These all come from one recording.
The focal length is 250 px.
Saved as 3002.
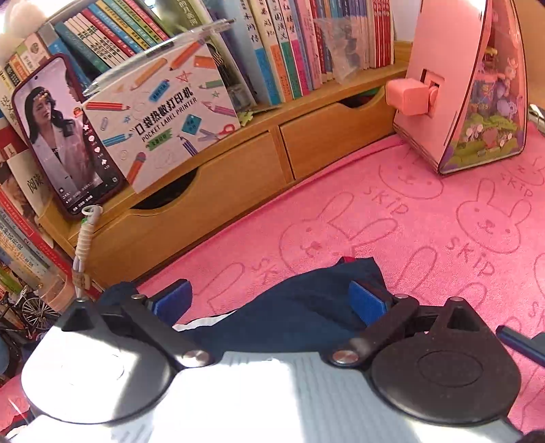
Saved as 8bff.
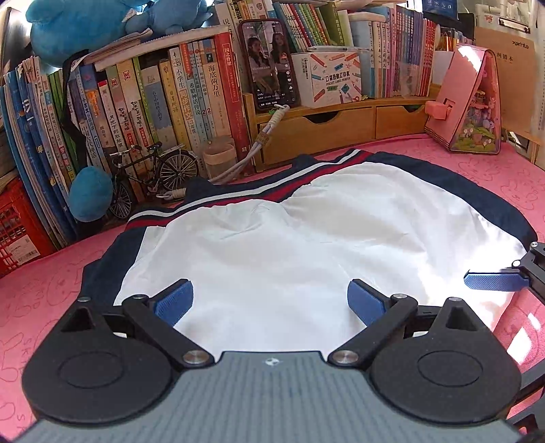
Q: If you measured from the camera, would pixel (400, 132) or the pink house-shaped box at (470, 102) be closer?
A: pink house-shaped box at (470, 102)
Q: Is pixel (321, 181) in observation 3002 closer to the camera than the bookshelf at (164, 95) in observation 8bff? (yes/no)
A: yes
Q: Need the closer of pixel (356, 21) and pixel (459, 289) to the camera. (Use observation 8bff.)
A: pixel (459, 289)
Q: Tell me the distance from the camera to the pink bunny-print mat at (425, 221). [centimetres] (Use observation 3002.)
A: 20.5
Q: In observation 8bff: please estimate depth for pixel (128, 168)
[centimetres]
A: 33.7
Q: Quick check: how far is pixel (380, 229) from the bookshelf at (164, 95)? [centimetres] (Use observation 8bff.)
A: 35.1
